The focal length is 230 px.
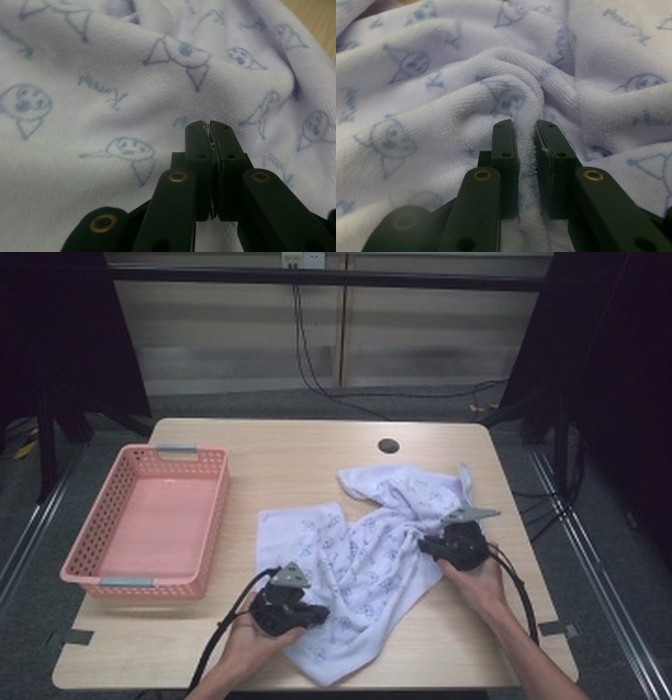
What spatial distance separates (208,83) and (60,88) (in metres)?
0.07

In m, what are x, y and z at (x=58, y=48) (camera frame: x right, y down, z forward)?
(-0.053, -0.038, 0.115)

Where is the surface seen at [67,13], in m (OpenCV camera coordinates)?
(-0.047, -0.052, 0.109)

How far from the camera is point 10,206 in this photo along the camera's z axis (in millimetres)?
84

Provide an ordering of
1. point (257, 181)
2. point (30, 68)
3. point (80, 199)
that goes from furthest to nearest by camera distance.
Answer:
point (30, 68), point (80, 199), point (257, 181)

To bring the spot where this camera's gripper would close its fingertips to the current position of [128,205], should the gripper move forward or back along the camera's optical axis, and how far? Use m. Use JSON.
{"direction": "back", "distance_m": 0.019}

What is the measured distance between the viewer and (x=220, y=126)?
0.326ft

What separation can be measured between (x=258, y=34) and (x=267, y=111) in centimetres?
8.3

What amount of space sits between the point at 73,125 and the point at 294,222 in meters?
0.09

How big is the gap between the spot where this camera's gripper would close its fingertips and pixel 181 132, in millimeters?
13

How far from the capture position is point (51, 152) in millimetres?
96

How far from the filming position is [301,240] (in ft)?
0.15

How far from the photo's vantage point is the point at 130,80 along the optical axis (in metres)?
0.12

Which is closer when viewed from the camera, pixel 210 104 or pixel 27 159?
pixel 27 159

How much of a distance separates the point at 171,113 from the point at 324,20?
0.19 metres

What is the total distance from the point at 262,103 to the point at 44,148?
10.4 cm

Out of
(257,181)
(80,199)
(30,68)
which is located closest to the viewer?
(257,181)

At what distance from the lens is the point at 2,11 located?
0.11 metres

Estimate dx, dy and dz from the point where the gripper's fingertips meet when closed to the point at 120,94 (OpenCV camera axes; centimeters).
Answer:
(-4.1, -2.3, 0.1)

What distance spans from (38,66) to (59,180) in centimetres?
6.0

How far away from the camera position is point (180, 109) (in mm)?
119

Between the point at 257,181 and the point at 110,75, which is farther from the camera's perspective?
the point at 110,75

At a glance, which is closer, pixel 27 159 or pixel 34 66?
pixel 27 159

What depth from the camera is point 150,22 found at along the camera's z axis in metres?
0.15

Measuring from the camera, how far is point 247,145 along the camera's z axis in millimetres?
115

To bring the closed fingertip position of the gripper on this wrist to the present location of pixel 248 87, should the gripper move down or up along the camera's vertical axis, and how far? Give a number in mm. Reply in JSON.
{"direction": "up", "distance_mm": 27}

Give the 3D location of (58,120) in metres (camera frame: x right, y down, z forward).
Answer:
(-0.048, -0.003, 0.103)
